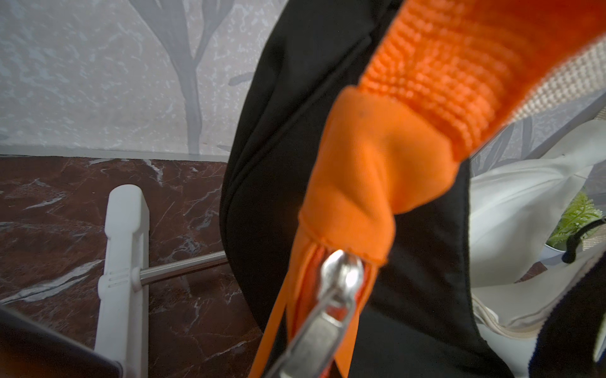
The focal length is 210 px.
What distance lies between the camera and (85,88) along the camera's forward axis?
0.977 ft

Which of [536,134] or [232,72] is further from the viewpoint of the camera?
[536,134]

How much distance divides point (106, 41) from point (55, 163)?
177 millimetres

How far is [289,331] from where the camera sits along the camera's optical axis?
2.85 inches

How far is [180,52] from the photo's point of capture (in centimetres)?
30.3

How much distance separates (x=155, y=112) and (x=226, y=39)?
16.2 centimetres

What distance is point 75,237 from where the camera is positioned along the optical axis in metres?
0.251

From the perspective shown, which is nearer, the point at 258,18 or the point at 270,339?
the point at 270,339

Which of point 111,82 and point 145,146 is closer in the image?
point 111,82

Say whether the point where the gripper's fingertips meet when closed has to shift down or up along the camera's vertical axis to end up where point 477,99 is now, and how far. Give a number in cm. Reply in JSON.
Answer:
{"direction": "up", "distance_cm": 6.9}

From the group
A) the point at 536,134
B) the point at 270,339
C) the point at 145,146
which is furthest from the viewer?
the point at 536,134

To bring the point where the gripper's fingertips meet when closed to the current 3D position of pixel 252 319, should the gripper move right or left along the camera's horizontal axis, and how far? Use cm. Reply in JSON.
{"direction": "left", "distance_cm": 5.9}

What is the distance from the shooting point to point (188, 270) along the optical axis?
0.240m

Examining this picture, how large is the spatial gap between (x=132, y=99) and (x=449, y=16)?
413 mm

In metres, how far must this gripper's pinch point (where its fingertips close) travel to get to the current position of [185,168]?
0.348

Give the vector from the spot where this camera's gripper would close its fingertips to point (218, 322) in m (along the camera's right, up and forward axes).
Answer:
(-0.094, -0.092, 0.144)

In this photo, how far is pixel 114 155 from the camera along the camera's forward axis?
0.338 m

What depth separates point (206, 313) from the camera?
0.241m

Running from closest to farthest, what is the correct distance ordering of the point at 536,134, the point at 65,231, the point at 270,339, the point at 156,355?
the point at 270,339, the point at 156,355, the point at 65,231, the point at 536,134

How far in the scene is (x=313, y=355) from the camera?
61 millimetres

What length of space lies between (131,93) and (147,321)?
29.8cm

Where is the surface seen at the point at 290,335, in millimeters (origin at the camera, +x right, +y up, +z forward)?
(-4, -44, 68)

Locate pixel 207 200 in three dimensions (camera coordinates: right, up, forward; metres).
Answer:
(-0.150, -0.019, 0.338)

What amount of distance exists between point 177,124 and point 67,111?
14.0 centimetres

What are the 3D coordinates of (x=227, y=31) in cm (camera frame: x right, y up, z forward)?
(-10.6, 21.0, 30.3)

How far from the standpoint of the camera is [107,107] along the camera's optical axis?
1.057ft

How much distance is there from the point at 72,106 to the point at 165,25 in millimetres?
180
